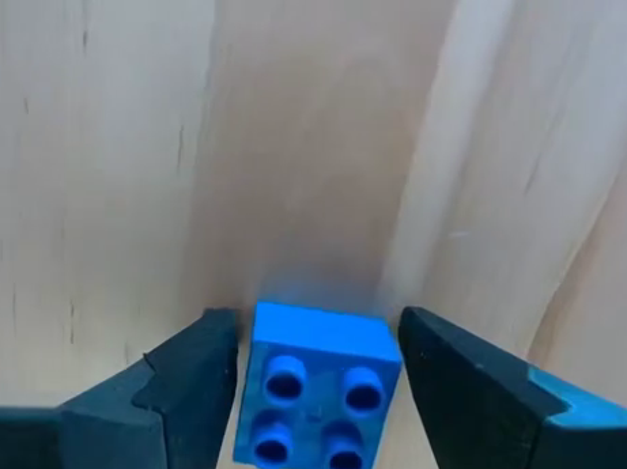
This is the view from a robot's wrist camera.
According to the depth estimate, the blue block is 8.5 cm from the camera.
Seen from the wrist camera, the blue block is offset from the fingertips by 0.3 cm to the left.
